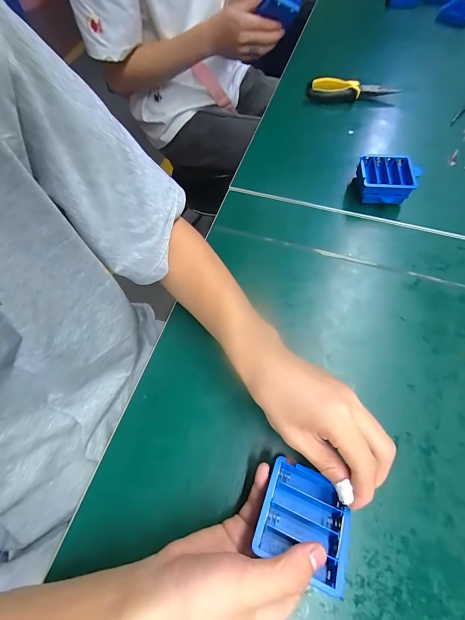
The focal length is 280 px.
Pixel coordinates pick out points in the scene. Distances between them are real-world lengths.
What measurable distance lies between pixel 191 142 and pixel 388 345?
0.677 metres

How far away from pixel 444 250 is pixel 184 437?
40.0 centimetres

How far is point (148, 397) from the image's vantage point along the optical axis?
0.312 meters

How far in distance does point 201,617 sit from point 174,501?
102mm

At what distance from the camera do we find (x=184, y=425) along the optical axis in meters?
0.305

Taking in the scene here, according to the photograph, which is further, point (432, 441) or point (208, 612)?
point (432, 441)

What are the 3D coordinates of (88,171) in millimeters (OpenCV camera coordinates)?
(-112, -108, 221)

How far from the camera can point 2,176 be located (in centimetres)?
16.7

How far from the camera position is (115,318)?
0.310m

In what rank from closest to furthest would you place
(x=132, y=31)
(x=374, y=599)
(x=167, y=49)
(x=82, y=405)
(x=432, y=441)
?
(x=374, y=599)
(x=432, y=441)
(x=82, y=405)
(x=132, y=31)
(x=167, y=49)

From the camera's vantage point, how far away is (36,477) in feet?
1.144

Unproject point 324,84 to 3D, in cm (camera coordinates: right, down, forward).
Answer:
(16.5, -40.4, 51.0)

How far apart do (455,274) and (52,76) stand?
451mm

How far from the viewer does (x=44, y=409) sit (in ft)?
1.119

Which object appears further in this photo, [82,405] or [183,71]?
[183,71]

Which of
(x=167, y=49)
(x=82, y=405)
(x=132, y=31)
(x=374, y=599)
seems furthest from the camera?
(x=167, y=49)

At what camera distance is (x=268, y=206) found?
0.445 meters

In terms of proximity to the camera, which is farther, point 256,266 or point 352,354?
point 256,266

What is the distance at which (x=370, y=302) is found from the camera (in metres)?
0.351

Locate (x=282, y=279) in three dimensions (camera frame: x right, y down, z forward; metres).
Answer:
(0.064, -0.039, 0.368)

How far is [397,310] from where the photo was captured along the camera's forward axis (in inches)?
13.56

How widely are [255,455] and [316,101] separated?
603 mm

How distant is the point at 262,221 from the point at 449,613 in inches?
18.68
